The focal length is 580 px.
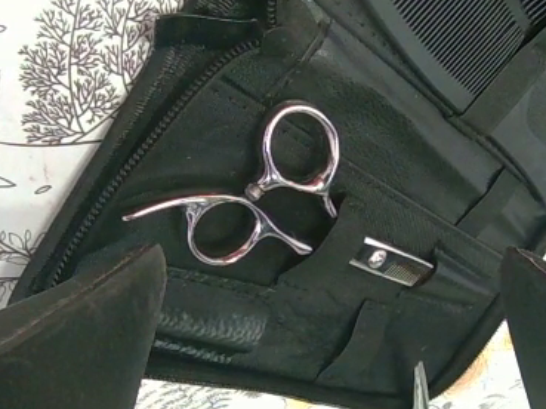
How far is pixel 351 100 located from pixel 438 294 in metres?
0.114

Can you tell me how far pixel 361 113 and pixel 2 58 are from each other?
101 mm

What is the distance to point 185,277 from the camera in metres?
0.179

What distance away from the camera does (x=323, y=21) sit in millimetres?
157

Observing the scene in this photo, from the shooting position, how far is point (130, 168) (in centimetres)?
14.6

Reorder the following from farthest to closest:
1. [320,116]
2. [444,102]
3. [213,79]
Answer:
[444,102], [320,116], [213,79]

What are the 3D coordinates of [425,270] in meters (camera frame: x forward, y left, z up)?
(0.234, -0.063, -0.027)

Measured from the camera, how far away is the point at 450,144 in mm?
210

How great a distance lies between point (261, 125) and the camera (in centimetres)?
16.6

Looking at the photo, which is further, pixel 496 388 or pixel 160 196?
pixel 496 388

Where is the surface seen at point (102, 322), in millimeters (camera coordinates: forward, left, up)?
(117, 33, -23)

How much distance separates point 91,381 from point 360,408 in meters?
0.174

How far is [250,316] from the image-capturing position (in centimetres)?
19.5

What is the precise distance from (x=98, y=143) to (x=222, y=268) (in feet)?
0.182

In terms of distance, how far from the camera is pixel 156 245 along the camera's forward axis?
150 mm

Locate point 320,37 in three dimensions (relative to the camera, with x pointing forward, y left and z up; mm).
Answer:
(160, -13, 46)

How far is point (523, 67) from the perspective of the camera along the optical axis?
0.194 meters

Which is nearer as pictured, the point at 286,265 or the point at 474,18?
the point at 474,18

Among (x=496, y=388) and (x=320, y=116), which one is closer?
(x=320, y=116)

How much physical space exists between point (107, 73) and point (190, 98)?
2.2cm

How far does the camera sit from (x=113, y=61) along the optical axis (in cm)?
14.7

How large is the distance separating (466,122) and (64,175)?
0.436 ft

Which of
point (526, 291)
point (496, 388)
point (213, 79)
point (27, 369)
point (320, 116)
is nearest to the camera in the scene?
point (27, 369)
